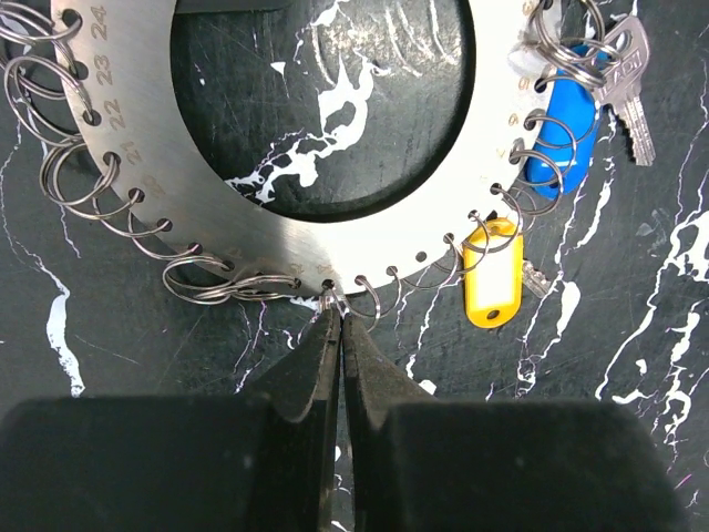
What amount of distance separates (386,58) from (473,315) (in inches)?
3.99

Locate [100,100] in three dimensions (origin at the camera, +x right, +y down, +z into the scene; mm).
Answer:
(-65, -45, 113)

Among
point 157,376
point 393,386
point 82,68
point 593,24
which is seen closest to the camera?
point 393,386

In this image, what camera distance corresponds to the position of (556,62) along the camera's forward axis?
126 mm

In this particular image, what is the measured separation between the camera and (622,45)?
0.134 metres

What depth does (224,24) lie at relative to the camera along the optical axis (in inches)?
4.60

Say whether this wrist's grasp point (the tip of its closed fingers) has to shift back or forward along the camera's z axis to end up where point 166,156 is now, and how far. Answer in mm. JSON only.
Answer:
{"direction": "back", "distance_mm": 27}

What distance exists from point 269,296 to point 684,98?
159 millimetres

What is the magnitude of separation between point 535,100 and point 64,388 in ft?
0.639

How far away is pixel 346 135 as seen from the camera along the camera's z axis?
5.34 inches

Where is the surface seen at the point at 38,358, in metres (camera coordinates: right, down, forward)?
(-0.112, 0.032, 0.155)

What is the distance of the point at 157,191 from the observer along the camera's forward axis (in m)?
0.127

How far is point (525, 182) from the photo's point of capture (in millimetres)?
153

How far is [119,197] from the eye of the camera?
130 millimetres

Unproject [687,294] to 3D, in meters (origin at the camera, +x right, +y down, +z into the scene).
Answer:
(0.152, 0.011, 0.191)

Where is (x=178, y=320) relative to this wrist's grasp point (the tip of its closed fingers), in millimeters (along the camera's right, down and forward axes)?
(-59, 1, 8)

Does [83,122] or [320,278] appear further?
[320,278]

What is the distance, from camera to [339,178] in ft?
0.466

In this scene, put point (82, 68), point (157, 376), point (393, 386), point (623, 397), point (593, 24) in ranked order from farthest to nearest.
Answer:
point (623, 397) → point (157, 376) → point (593, 24) → point (82, 68) → point (393, 386)

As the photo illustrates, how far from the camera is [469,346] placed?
0.185 m

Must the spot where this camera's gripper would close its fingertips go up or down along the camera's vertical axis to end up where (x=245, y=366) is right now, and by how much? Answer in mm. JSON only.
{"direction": "down", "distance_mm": 20}

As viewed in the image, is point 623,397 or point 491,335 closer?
point 491,335

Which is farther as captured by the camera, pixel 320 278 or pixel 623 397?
pixel 623 397

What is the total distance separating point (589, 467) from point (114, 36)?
0.130 meters

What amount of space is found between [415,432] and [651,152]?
16.4 centimetres

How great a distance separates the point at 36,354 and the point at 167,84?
110 mm

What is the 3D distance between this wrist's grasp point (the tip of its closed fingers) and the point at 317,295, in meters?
0.013
